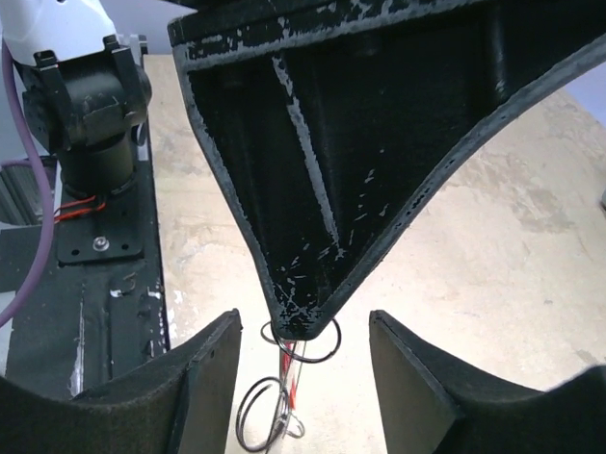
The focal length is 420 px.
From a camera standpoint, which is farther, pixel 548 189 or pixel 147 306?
pixel 548 189

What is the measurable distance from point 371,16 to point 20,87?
1.596 ft

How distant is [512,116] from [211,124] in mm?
61

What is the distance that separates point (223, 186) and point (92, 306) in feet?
0.97

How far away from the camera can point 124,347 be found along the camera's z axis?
327 millimetres

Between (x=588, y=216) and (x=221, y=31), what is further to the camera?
(x=588, y=216)

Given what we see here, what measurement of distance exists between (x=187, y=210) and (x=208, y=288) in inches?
3.75

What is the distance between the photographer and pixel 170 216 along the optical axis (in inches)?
16.53

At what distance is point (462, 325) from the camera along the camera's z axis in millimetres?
389

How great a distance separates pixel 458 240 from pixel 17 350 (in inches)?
16.47

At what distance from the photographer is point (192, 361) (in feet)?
0.30

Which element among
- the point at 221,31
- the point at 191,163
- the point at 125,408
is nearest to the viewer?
the point at 125,408

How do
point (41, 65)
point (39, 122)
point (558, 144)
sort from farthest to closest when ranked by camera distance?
point (558, 144)
point (39, 122)
point (41, 65)

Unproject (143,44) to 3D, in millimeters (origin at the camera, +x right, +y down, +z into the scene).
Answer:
(-235, -269, 619)

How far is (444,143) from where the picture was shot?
0.09 meters

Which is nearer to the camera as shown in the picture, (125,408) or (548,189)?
(125,408)

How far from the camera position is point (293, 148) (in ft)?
0.32

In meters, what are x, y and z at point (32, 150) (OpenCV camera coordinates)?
(-0.195, -0.055, 0.303)

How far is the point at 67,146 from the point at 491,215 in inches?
17.47

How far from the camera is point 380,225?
9.9 centimetres

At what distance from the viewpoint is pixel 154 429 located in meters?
0.06

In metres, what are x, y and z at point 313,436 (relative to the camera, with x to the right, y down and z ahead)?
(0.008, 0.156, 0.309)

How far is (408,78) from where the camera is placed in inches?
3.29
